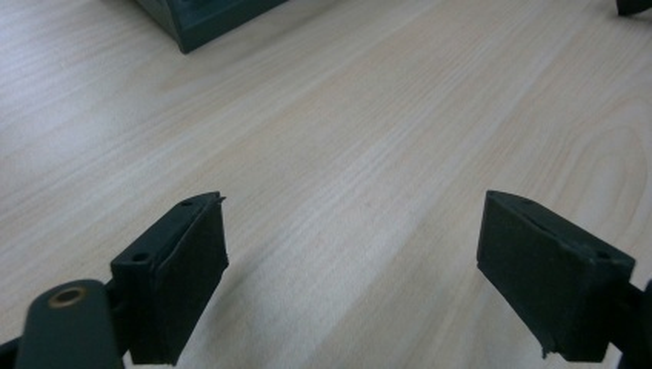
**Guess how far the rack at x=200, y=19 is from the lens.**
17.6 cm.

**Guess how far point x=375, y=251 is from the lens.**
12.2 cm.

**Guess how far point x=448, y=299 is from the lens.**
11.3 cm.

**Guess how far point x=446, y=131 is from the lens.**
15.8 cm.

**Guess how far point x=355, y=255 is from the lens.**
12.0 cm.

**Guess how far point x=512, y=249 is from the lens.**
8.0 cm.

